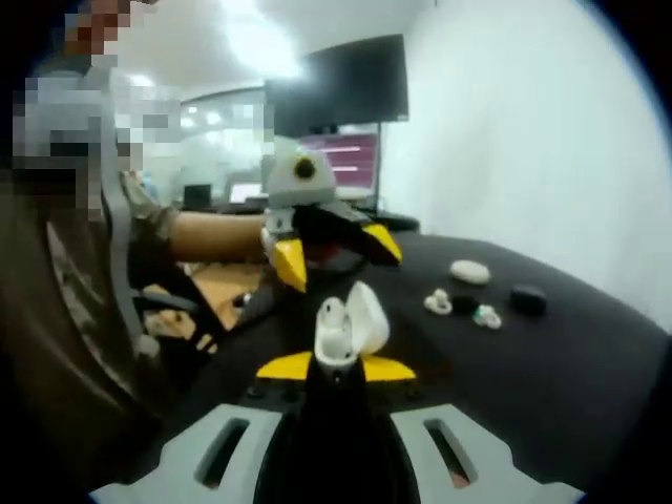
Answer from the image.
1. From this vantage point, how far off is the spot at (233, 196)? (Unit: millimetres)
I'd say 2308 millimetres.
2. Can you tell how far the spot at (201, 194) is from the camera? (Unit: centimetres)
Maybe 195.8 centimetres.
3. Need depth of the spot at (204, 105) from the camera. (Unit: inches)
Looks like 86.7 inches.
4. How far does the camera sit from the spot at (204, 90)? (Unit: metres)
About 2.115 metres from the camera.
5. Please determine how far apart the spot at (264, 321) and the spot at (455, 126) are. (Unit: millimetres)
Roughly 1115 millimetres in a straight line.
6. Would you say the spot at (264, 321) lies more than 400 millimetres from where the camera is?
no
